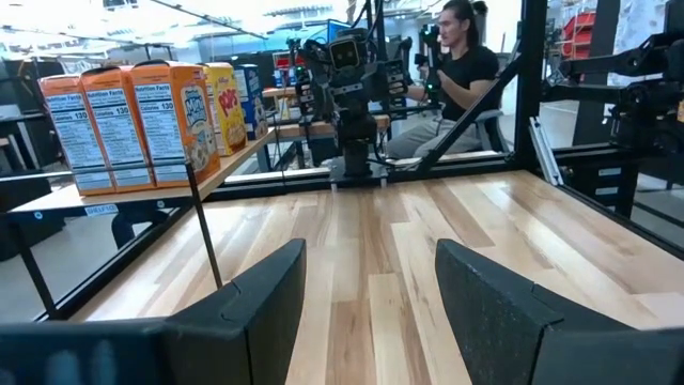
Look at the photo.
less depth (the spot at (653, 140) vs the spot at (25, 295)) = The spot at (653, 140).
less depth (the spot at (126, 229) vs the spot at (33, 313)) = The spot at (126, 229).
less depth (the spot at (457, 282) vs the spot at (204, 308)) = The spot at (204, 308).
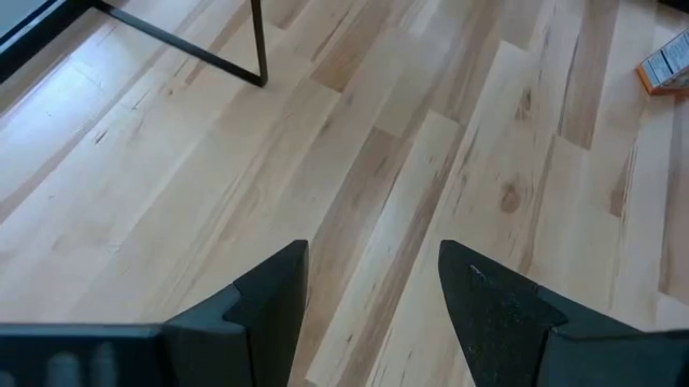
less depth (the spot at (470, 317) vs the spot at (209, 155)) = The spot at (470, 317).
less depth (the spot at (500, 311) vs the spot at (300, 34)) = The spot at (500, 311).
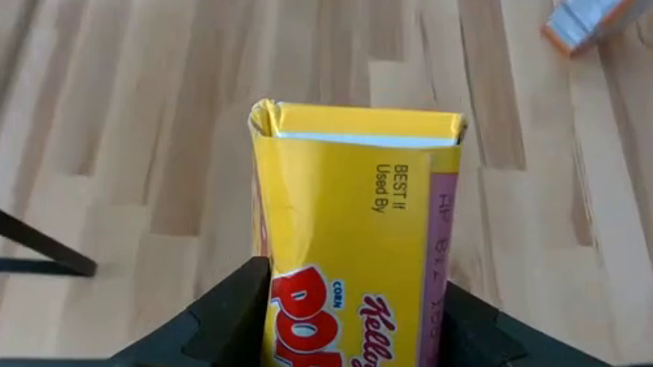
less depth (the spot at (123, 326) vs the spot at (536, 50)) = The spot at (123, 326).
less depth (the spot at (233, 182) vs the spot at (382, 165)) = The spot at (382, 165).
